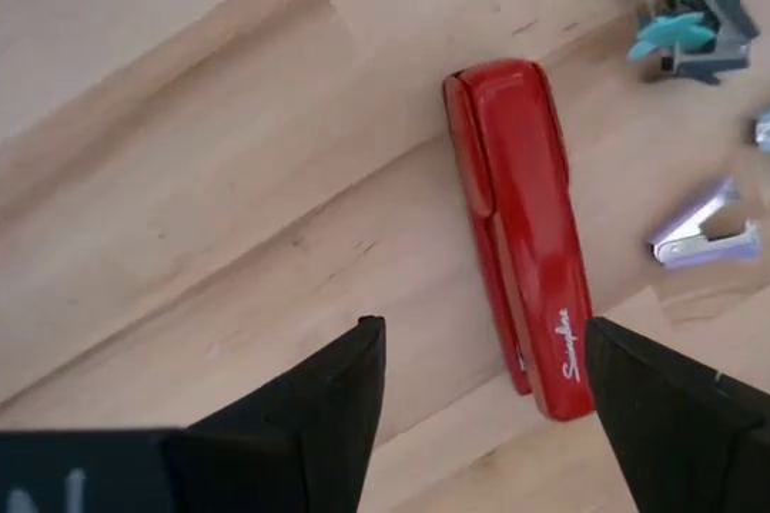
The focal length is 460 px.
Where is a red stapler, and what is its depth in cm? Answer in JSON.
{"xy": [505, 128], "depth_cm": 18.4}
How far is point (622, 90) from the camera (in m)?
0.23
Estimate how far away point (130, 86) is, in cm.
19.6
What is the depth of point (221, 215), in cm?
21.9
